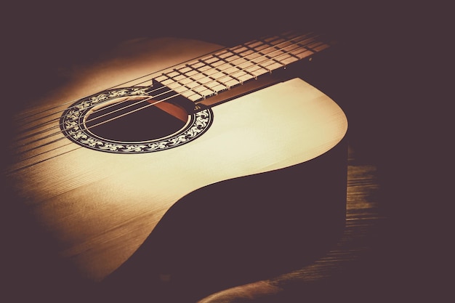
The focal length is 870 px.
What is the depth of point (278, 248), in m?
0.744
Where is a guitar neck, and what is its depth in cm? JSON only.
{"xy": [238, 67], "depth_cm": 79.5}
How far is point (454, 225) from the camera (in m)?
0.820
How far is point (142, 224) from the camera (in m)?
0.629
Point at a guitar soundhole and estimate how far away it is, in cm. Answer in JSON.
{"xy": [131, 123], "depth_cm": 77.9}
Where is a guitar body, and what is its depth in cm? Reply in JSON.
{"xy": [191, 184], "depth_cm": 66.8}
